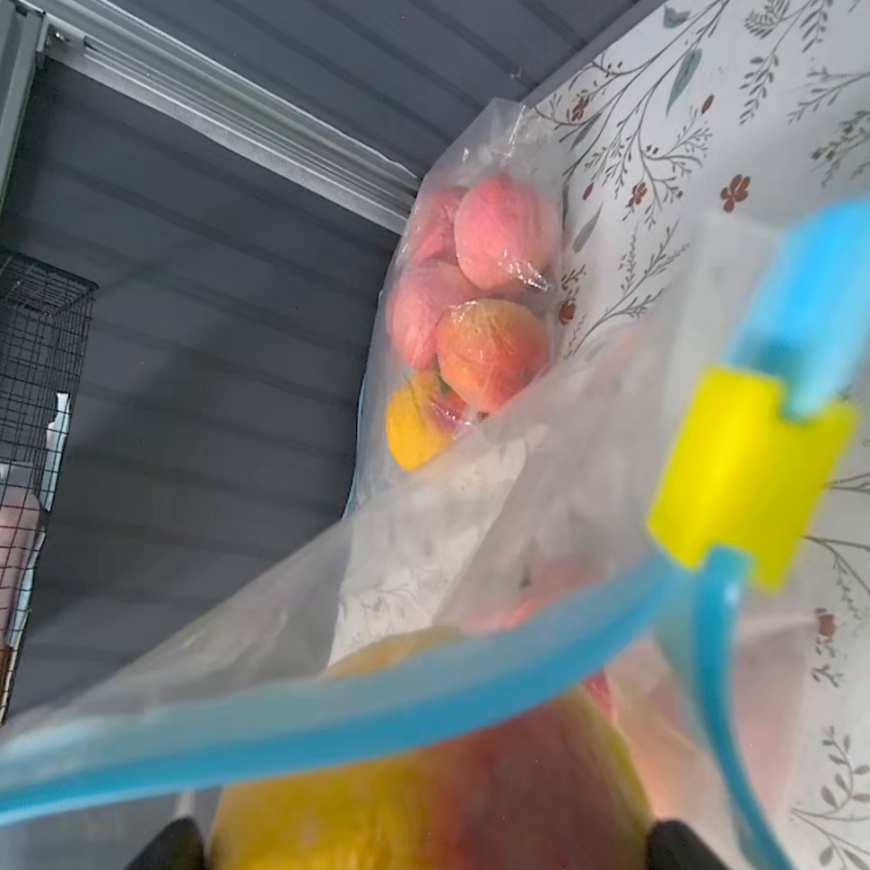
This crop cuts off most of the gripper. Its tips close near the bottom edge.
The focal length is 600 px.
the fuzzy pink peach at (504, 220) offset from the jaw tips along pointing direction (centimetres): 35.1
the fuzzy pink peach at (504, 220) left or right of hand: right
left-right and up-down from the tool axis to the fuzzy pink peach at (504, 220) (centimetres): right by 4.1; up by 7.0
